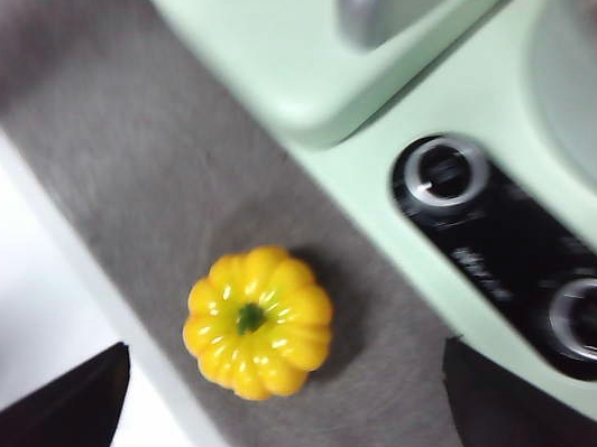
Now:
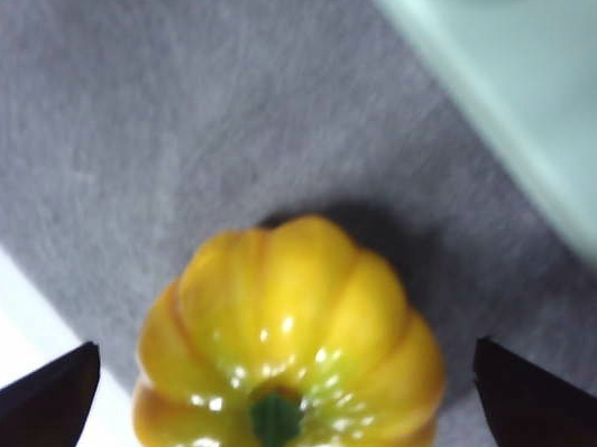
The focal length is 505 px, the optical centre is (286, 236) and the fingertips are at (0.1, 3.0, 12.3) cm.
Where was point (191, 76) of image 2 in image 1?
[220, 196]
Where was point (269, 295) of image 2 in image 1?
[246, 269]
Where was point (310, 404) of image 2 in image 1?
[262, 310]
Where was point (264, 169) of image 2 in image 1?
[254, 235]
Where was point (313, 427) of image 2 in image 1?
[264, 321]
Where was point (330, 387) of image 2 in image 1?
[271, 301]
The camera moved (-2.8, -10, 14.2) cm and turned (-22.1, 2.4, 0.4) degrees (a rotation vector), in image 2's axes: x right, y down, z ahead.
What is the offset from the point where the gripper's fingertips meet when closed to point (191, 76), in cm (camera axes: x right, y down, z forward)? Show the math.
Match in image 1: (220, 196)
Lens distortion: small
With the camera's turn undone = (220, 196) rotated by (22.1, -2.4, -0.4) degrees = (188, -18)
Shift in y = -18 - 76 = -94 px
Pixels from centre = -18 - 236 = -254 px
Depth = (focal length * move down - pixels from centre * move ahead) / shift = (505 * (-10) - (-254) * 14.2) / (-94) = (-5050 - (-3606.8)) / (-94) = -1443.2 / (-94) = 15.4 cm
Right of the camera = (x - centre x) * depth / focal length = (191 - 286) * 15.4 / 505 = -2.9 cm
Down from the camera = (y - centre y) * depth / focal length = (76 - 236) * 15.4 / 505 = -4.9 cm
From the fingertips = (right, down, depth) - fingertips = (-2.9, -4.9, 15.4) - (0.1, 3.0, 12.3) = (-3.0, -7.9, 3.1) cm
Between the fingers? no
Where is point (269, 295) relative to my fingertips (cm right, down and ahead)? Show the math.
Match in image 1: (246, 269)
Lens distortion: small
With the camera's turn undone = (246, 269) rotated by (22.1, -2.4, -0.4) degrees = (221, 68)
Shift in y = 68 - 295 = -227 px
Pixels from centre = 68 - 236 = -168 px
Depth = (focal length * move down - pixels from centre * move ahead) / shift = (505 * (-10) - (-168) * 14.2) / (-227) = (-5050 - (-2385.6)) / (-227) = -2664.4 / (-227) = 11.7 cm
Right of the camera = (x - centre x) * depth / focal length = (269 - 286) * 11.7 / 505 = -0.4 cm
Down from the camera = (y - centre y) * depth / focal length = (295 - 236) * 11.7 / 505 = 1.4 cm
From the fingertips = (right, down, depth) - fingertips = (-0.4, 1.4, 11.7) - (0.1, 3.0, 12.3) = (-0.5, -1.6, -0.6) cm
Between the fingers? maybe
